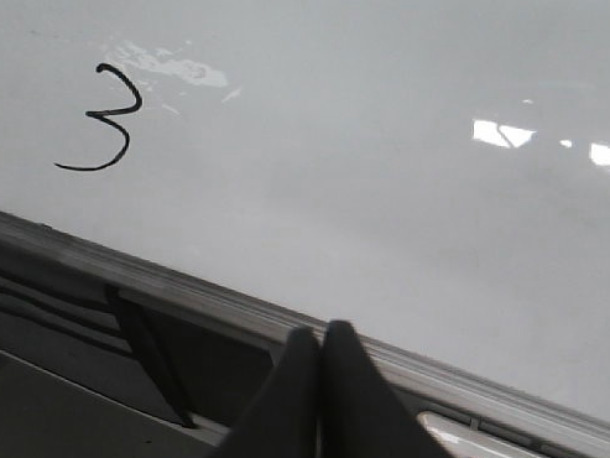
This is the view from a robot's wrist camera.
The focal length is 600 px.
Of the spot at [67, 329] and the spot at [425, 255], the one sitting further away is the spot at [67, 329].
From the viewpoint of this photo, the spot at [500, 219] is 27 centimeters away.
The camera's distance to the spot at [27, 317] comes out to 61 centimeters.
